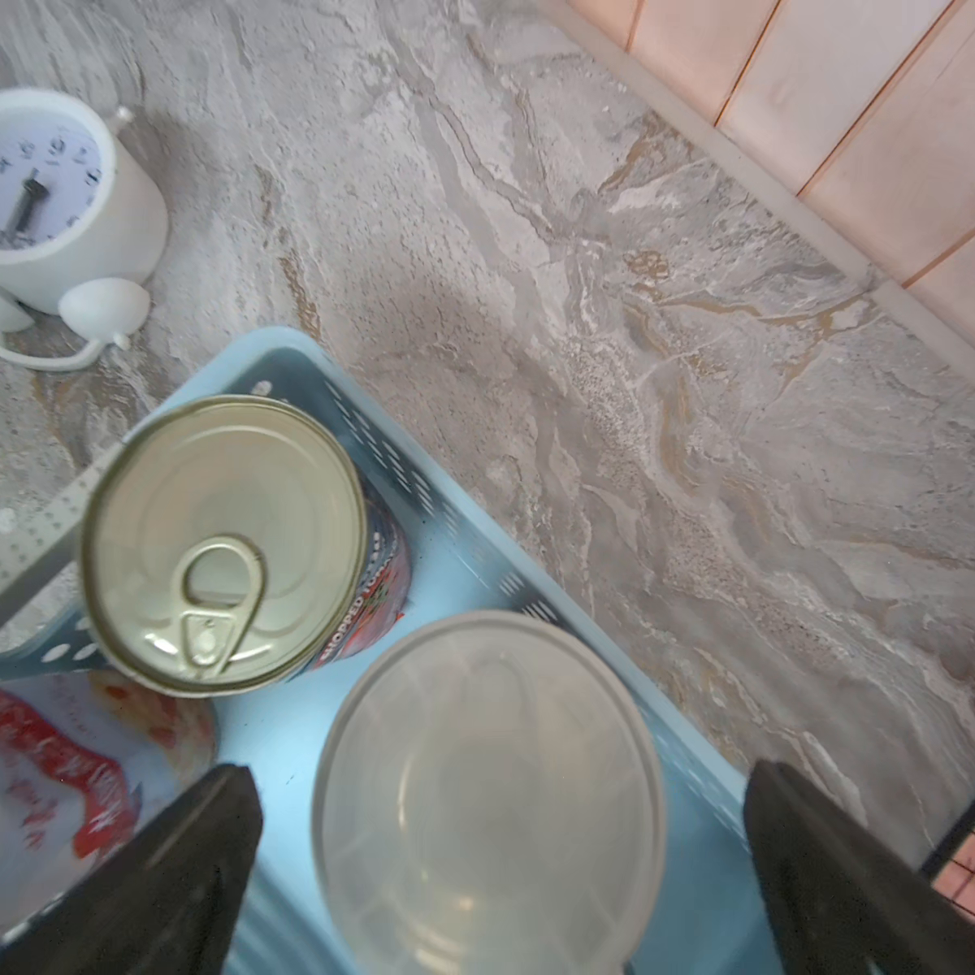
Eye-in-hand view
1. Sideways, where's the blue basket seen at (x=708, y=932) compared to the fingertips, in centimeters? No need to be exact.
right by 8 cm
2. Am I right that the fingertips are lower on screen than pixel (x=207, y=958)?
no
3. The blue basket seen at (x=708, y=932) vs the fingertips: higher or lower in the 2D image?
lower
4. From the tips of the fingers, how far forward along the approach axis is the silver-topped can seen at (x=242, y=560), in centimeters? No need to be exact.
6 cm
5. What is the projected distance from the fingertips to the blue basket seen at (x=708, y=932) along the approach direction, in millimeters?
61 mm
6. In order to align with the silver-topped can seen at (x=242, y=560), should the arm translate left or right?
left
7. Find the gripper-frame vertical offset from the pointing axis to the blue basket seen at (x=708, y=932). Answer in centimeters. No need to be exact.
down by 17 cm
